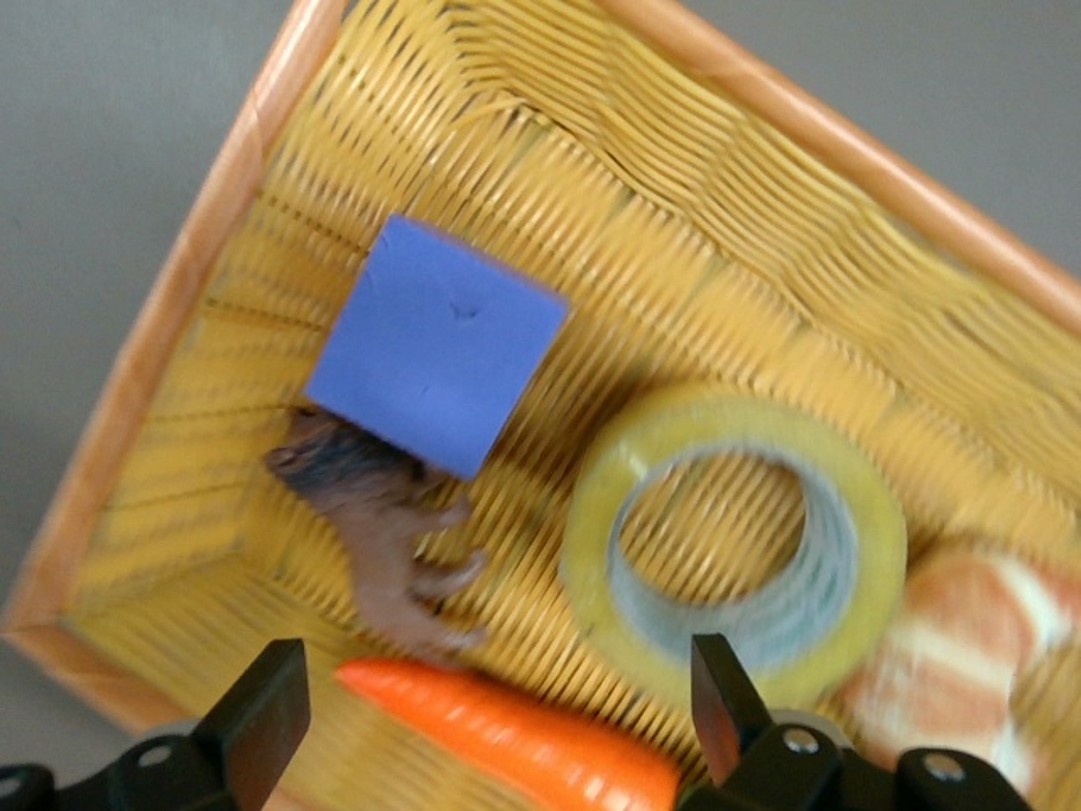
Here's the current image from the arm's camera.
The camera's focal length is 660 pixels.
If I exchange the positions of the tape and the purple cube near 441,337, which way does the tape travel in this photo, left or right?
Left.
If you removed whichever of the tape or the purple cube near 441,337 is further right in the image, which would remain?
The purple cube.
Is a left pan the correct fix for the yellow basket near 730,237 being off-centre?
No.
